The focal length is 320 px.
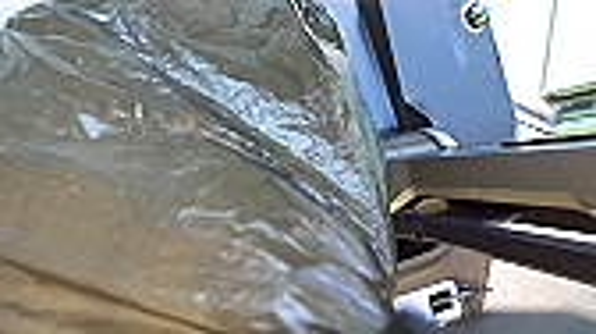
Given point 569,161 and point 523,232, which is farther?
point 523,232

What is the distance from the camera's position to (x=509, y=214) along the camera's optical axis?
0.23 m

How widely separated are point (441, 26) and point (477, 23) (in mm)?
72

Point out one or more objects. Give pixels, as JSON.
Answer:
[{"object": "trash bag", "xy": [189, 179]}]

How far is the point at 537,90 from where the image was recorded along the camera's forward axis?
3.311 feet

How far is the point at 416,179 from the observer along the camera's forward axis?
0.854ft

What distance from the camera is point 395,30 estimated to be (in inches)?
20.44

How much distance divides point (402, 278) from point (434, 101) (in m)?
0.29

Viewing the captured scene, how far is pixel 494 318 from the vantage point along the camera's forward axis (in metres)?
0.07

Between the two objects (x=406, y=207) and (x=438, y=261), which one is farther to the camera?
(x=438, y=261)

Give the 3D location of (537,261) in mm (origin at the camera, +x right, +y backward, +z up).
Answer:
(142, -190, -55)

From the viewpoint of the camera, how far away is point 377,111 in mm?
512

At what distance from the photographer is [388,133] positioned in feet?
1.66

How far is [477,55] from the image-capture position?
565 millimetres

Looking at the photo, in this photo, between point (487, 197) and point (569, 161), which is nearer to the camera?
point (569, 161)

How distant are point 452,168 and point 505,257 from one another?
0.216 ft

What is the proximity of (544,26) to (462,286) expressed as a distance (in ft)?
2.78

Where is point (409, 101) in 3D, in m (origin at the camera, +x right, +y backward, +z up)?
(0.176, -0.508, 0.105)
